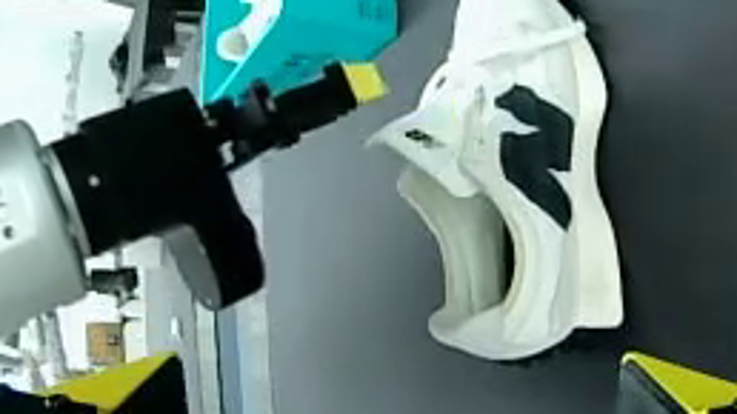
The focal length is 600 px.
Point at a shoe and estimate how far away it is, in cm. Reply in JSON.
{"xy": [495, 144], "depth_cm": 37.6}
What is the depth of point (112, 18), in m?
4.70
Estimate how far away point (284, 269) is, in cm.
92.3
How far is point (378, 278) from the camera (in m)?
0.66
